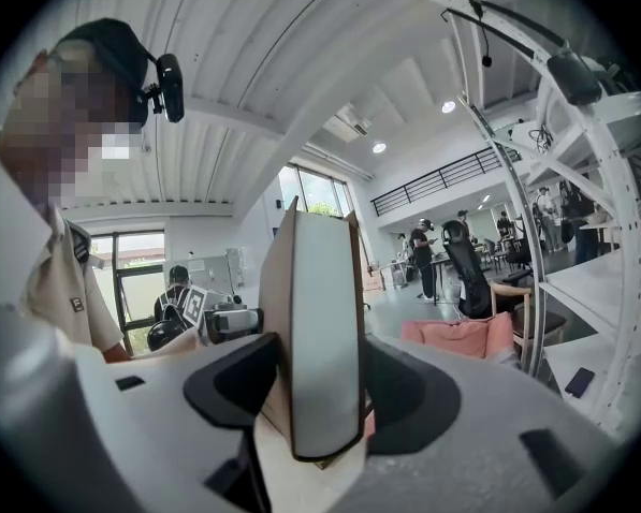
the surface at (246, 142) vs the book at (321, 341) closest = book at (321, 341)
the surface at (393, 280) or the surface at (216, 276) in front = surface at (216, 276)
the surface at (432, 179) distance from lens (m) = 4.9
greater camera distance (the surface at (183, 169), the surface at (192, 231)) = surface at (192, 231)
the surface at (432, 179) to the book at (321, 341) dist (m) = 6.8
